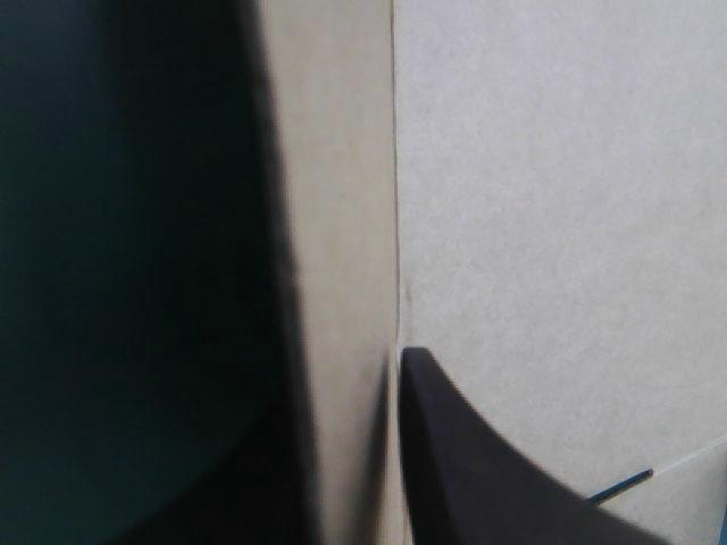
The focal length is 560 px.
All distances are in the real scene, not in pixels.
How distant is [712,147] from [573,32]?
85mm

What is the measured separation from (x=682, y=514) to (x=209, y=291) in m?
0.263

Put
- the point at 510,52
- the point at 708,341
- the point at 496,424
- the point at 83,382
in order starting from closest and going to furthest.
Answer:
the point at 83,382 < the point at 510,52 < the point at 496,424 < the point at 708,341

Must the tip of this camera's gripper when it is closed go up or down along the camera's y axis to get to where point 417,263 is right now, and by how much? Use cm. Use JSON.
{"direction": "up", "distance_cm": 2.6}

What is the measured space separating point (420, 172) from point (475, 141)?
0.020m

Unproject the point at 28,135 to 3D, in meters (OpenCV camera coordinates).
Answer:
(-0.064, -0.021, 0.110)

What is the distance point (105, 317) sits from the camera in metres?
0.126

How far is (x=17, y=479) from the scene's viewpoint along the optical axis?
12.7 centimetres

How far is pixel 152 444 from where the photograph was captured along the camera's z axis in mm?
139

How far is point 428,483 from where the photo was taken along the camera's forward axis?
0.082 m

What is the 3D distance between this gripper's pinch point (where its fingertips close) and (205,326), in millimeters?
42

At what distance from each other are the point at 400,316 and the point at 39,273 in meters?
0.092

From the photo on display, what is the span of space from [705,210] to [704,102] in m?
0.042

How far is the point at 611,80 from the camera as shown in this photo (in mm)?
180

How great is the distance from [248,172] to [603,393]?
0.168 meters

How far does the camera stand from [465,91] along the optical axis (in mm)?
157

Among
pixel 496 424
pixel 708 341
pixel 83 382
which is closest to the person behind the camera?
pixel 83 382

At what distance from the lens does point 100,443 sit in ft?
0.436

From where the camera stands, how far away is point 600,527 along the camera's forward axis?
5.9cm

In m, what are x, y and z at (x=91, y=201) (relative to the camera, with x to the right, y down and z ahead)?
(-0.056, -0.009, 0.119)

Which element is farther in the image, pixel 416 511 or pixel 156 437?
pixel 156 437

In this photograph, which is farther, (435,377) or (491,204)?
(491,204)

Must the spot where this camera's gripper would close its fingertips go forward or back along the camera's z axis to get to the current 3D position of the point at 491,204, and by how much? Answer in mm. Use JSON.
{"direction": "forward", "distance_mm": 50}

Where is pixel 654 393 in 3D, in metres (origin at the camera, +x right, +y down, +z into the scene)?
(0.122, 0.062, 0.235)

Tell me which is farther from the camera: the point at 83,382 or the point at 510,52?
the point at 510,52

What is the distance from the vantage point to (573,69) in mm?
172

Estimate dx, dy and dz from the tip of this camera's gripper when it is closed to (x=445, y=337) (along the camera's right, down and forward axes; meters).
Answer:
(0.025, -0.002, 0.055)
